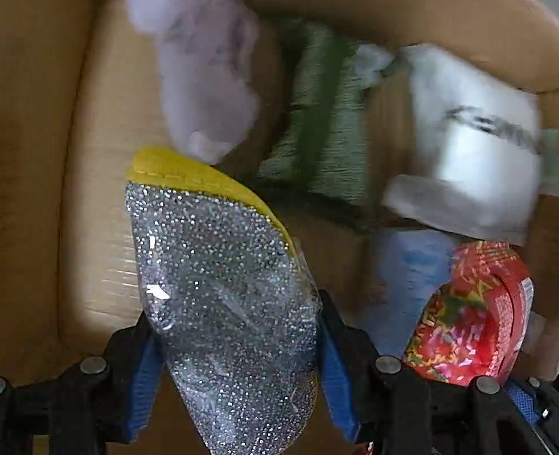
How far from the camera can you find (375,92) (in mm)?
207

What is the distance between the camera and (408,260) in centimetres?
19.6

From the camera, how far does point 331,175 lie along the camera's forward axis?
0.585 feet

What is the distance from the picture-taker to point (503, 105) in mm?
172

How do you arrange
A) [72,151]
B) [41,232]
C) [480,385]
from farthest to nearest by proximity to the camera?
[72,151], [41,232], [480,385]

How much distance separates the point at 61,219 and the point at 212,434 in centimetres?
15.4

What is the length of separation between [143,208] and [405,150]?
0.615 feet

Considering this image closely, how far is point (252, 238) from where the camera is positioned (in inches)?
3.45

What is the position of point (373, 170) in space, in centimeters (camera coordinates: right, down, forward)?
(6.1, -3.6, 21.8)

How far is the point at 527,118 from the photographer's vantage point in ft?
0.582

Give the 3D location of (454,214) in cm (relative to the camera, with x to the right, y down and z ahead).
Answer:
(10.5, -0.6, 19.1)

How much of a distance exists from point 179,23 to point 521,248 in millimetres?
273

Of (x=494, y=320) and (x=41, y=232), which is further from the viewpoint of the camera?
(x=41, y=232)

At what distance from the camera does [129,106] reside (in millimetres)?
179

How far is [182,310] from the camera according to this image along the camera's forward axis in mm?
87

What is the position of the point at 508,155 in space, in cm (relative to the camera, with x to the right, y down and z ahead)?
(13.8, -4.0, 17.3)

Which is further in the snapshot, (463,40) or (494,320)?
(463,40)

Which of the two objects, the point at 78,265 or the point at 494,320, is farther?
the point at 78,265

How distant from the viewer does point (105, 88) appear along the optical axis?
173 millimetres

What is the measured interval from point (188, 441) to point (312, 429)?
0.070 metres

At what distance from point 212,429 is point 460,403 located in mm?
76

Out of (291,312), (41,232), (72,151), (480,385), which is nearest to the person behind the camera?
(480,385)
